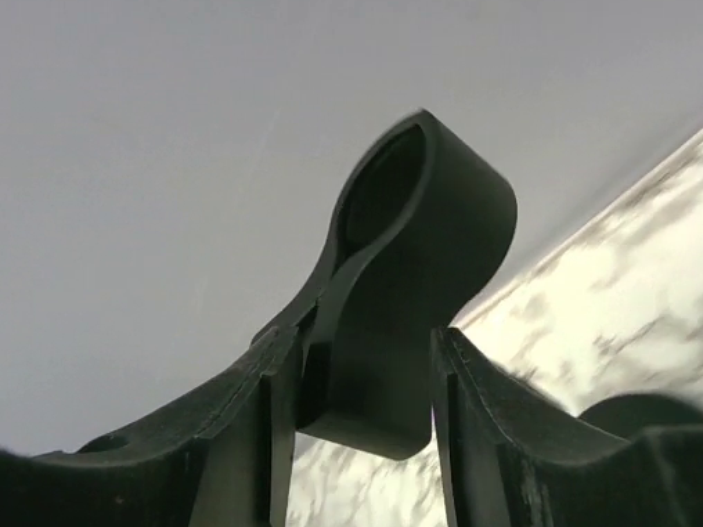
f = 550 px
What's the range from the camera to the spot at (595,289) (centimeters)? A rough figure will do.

37cm

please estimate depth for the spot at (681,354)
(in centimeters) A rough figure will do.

30cm

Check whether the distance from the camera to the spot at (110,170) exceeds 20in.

no

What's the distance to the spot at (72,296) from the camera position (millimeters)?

467mm

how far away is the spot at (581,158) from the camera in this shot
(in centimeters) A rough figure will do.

35cm

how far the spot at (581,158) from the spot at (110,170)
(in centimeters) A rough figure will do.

31cm

